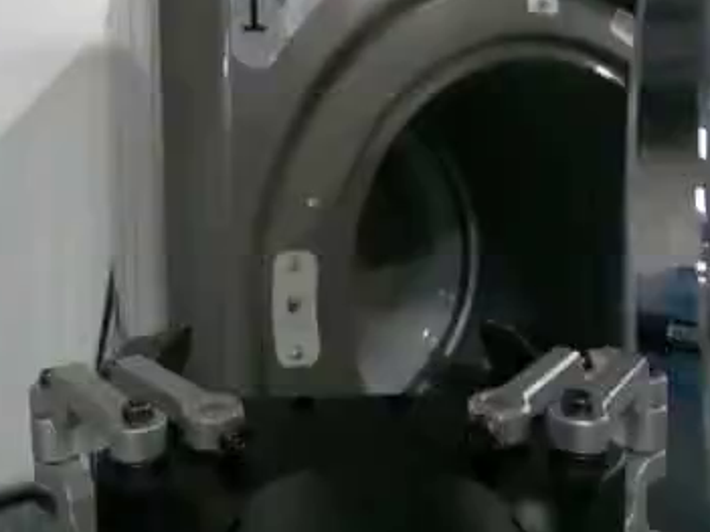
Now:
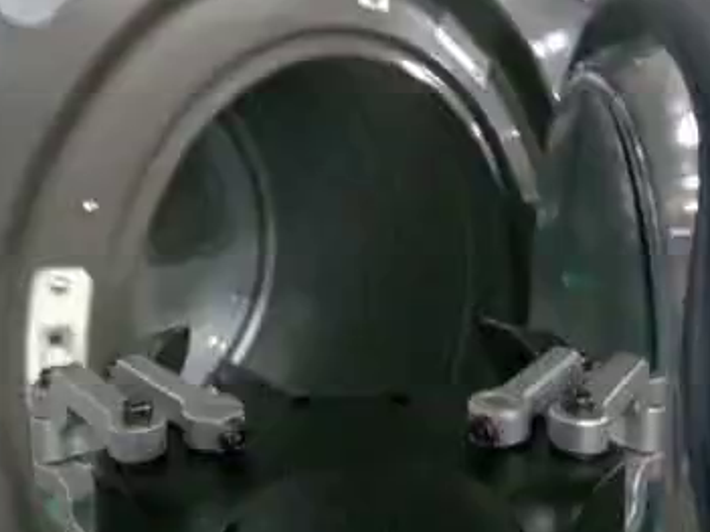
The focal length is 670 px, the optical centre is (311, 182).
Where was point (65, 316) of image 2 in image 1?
[299, 288]
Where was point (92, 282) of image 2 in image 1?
[317, 260]
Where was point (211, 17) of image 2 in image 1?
[397, 43]
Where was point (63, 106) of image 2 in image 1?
[288, 127]
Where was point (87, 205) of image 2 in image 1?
[310, 201]
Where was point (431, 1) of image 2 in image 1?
out of view
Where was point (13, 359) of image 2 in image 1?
[264, 324]
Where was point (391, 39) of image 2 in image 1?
[562, 40]
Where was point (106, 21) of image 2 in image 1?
[315, 58]
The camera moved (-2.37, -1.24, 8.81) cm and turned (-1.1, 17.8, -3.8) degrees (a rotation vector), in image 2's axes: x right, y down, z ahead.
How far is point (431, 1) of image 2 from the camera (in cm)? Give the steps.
Same point in image 1: out of view, so can't triangulate
Depth ≈ 59.0 cm
